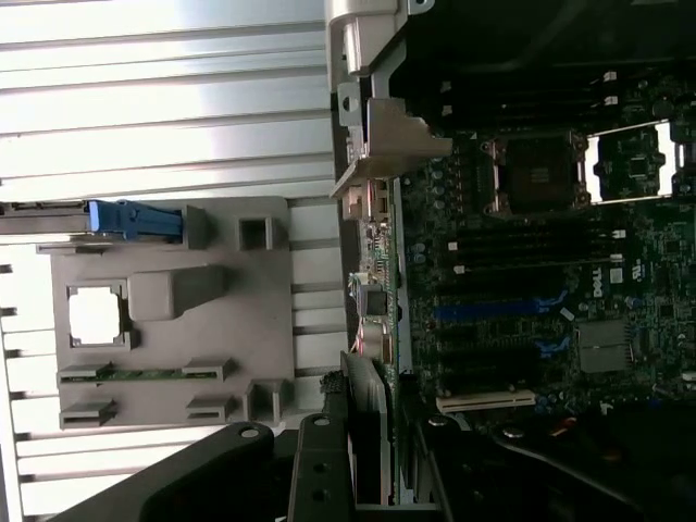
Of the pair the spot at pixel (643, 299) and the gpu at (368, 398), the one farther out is the spot at pixel (643, 299).
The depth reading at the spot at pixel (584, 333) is 0.384 m.
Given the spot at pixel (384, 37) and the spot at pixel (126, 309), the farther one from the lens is the spot at pixel (126, 309).
